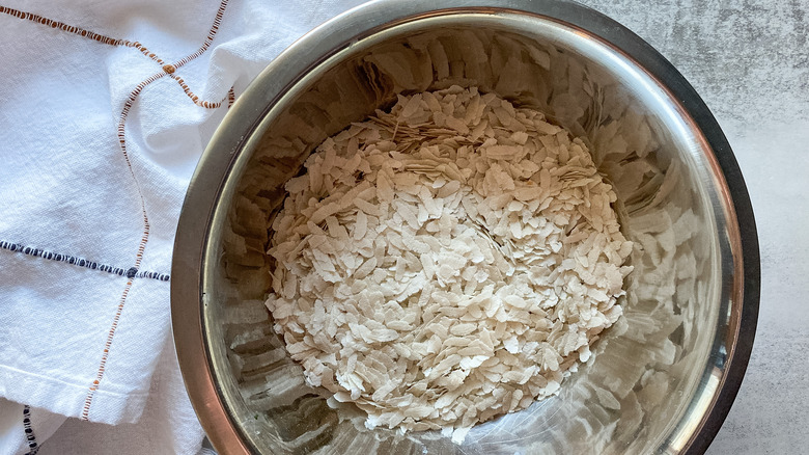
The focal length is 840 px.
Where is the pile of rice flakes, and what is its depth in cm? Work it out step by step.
Pixel: (447, 261)
Edge pixels: (279, 332), (612, 189)
Apparent span = √((612 − 279)² + (332 − 189)²) = 362 px
Real span ≈ 13.2 cm
Depth = focal length × real span / apparent span = 840 × 13.2 / 362 = 30.6 cm
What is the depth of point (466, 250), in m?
0.301
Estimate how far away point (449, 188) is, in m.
0.310
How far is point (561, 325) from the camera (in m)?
0.304
